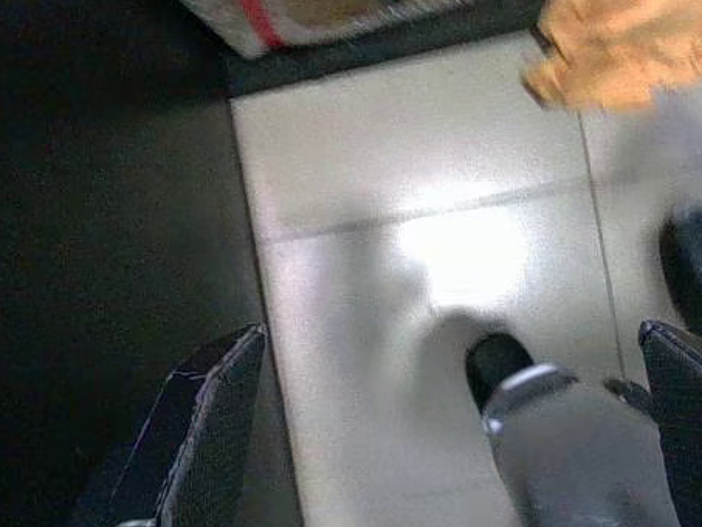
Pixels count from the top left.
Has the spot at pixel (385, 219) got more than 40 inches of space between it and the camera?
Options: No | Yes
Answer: No
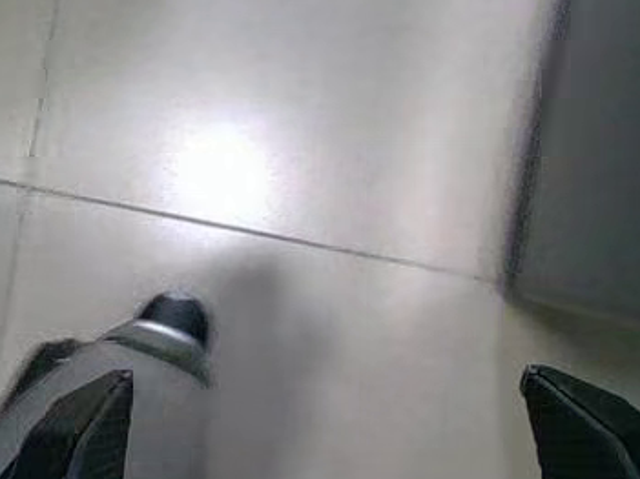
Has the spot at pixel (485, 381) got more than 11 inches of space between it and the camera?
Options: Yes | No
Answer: Yes
